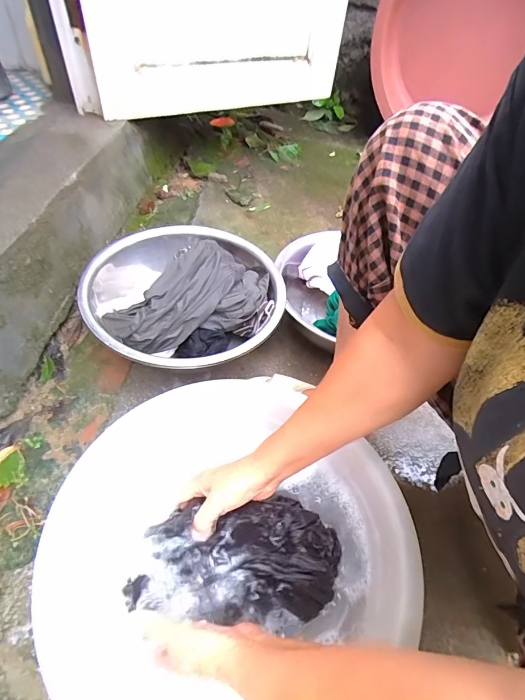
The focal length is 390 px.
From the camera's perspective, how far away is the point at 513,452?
0.213m

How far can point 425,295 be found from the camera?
29.5 cm

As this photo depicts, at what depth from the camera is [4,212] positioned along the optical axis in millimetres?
684

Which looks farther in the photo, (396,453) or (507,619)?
(396,453)

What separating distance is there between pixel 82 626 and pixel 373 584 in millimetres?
317

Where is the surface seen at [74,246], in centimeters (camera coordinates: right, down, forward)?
(-40.1, -22.0, 82.8)

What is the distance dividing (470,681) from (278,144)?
1.546 m

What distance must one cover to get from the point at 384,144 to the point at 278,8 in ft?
2.738

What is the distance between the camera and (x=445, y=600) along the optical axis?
1.826ft

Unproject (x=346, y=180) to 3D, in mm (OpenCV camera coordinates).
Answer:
(293, -590, 1356)

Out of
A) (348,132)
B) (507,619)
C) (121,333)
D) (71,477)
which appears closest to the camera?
(71,477)

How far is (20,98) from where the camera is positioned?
1086mm

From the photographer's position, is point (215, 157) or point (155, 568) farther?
point (215, 157)

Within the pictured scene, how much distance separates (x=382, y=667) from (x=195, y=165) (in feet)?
4.589

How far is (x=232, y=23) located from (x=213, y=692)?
1.226 meters

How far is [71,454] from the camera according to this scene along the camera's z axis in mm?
635

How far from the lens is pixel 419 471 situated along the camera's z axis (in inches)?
26.80

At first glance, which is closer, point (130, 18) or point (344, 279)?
point (344, 279)

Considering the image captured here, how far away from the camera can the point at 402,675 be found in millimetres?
237

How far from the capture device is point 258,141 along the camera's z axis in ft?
4.799

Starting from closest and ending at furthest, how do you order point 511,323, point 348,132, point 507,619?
point 511,323, point 507,619, point 348,132

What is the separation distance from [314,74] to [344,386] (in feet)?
3.988

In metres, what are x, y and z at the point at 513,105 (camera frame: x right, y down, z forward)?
(0.136, -0.133, 0.211)
